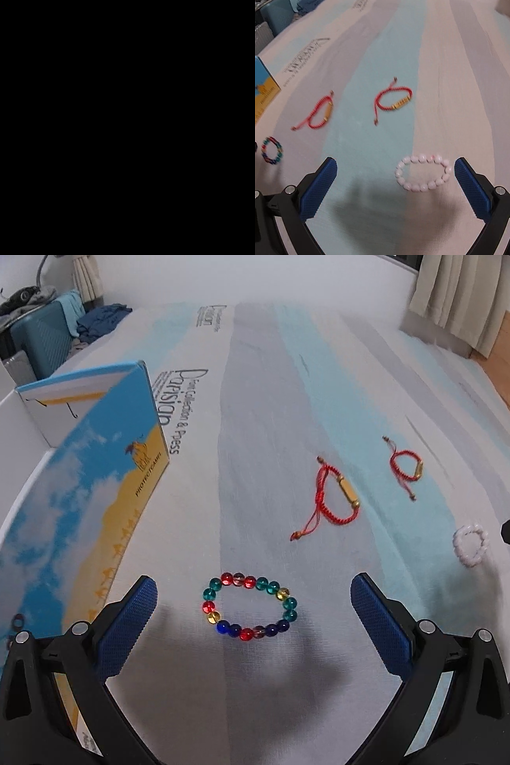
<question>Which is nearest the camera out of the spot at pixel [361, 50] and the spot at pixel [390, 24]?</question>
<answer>The spot at pixel [361, 50].</answer>
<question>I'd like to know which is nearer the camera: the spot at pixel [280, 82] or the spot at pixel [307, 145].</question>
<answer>The spot at pixel [307, 145].</answer>
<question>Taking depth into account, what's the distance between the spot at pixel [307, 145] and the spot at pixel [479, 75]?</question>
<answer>42.0 cm.</answer>
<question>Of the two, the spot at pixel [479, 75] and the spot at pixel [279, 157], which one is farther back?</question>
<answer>The spot at pixel [479, 75].</answer>
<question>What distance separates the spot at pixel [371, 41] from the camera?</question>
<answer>39.6 cm.</answer>
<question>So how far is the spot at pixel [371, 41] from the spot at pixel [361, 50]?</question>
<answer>5.9 cm.</answer>
